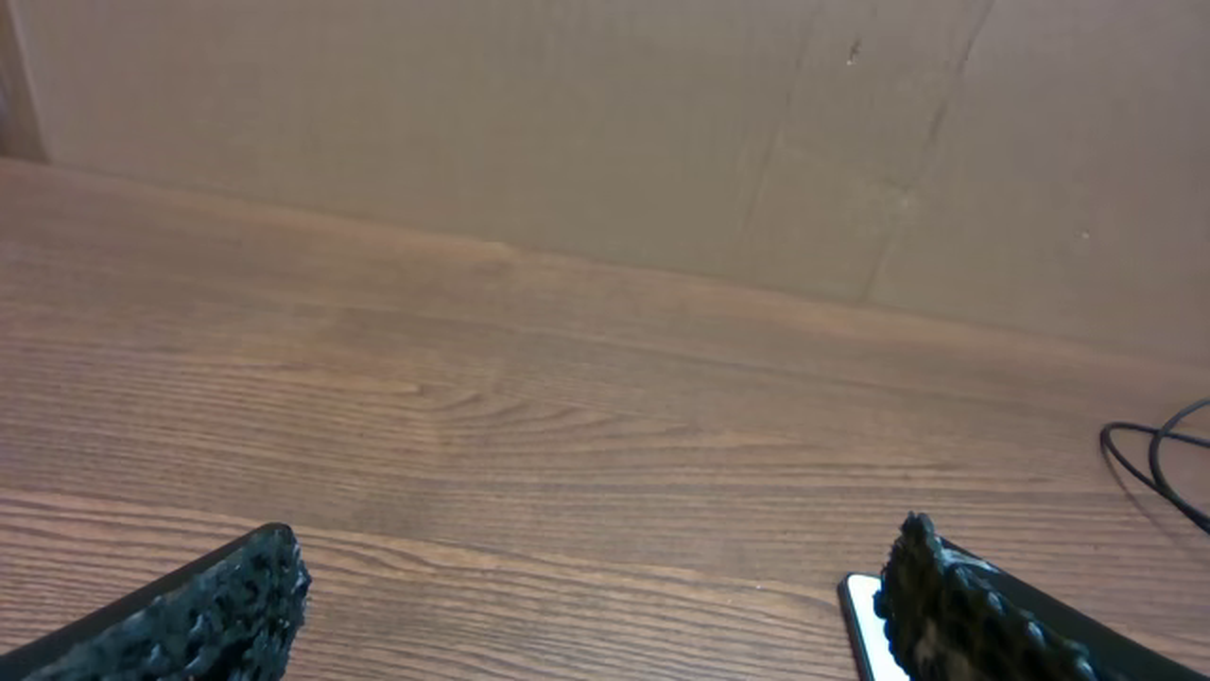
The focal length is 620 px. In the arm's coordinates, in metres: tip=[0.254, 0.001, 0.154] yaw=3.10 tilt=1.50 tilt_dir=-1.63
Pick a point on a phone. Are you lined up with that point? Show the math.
Phone: at (859, 587)
Spot straight below the gripper: below the picture
Offset right in the picture ≈ 0.160 m
Offset up in the picture ≈ 0.137 m
Picture right, in the arm's axes = (cos(yaw), sin(yaw)) = (cos(3.10), sin(3.10)) = (-0.999, 0.042)
Picture up, in the arm's axes = (-sin(yaw), cos(yaw)) = (-0.042, -0.999)
Move = offset right × picture right + offset up × picture up = 0.160 × (-0.999, 0.042) + 0.137 × (-0.042, -0.999) = (-0.166, -0.130) m
Goal = tip + move = (0.254, 0.001) + (-0.166, -0.130) = (0.088, -0.129) m
Length of the move = √((-0.166)² + (-0.130)²) = 0.211 m
Lined up (within 0.02 m)? 0.211 ≥ 0.02, so no
